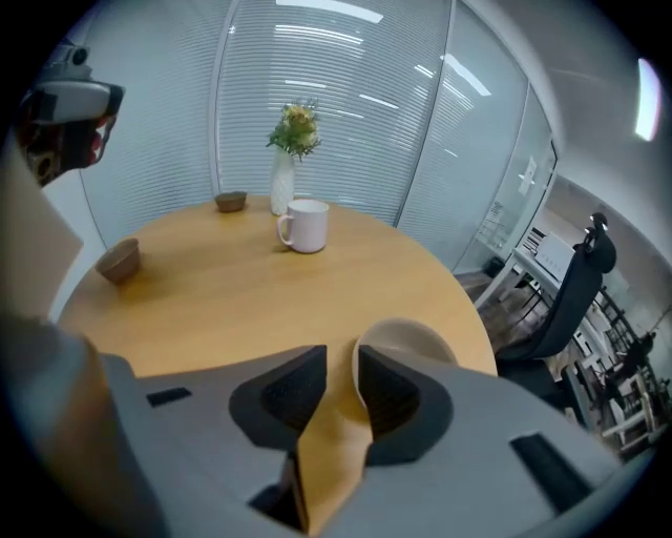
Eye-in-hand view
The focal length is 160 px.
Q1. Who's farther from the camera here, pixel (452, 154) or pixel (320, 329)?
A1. pixel (452, 154)

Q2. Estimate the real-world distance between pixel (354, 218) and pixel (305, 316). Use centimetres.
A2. 44.7 centimeters

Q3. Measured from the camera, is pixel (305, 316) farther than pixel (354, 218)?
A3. no

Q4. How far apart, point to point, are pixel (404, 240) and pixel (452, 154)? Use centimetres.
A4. 90.8 centimeters

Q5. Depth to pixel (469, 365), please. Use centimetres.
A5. 17.7 centimeters

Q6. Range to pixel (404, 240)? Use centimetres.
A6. 48.8 centimeters

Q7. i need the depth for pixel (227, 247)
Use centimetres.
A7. 30.3 centimeters

